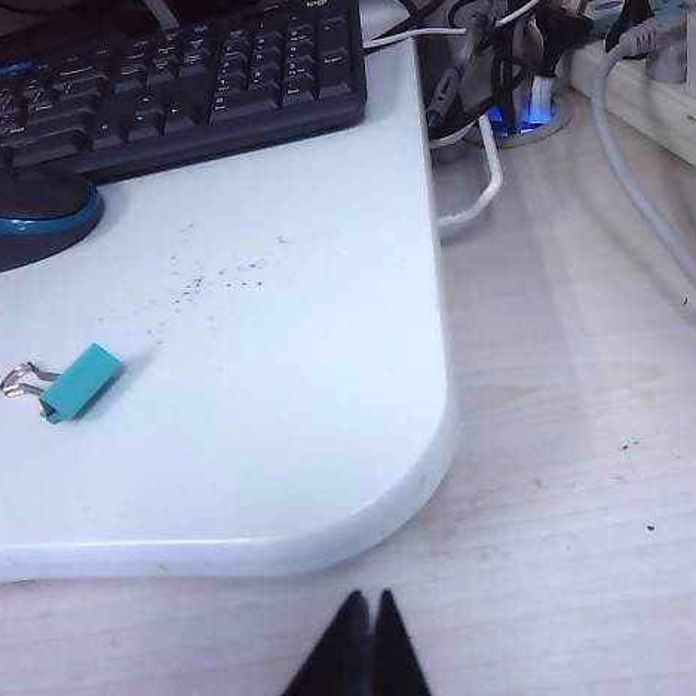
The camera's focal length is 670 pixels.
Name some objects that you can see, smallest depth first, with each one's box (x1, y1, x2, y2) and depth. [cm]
- teal binder clip: [0, 344, 122, 423]; 22.3 cm
- white cable: [438, 114, 503, 234]; 34.1 cm
- black cable: [491, 22, 516, 129]; 45.6 cm

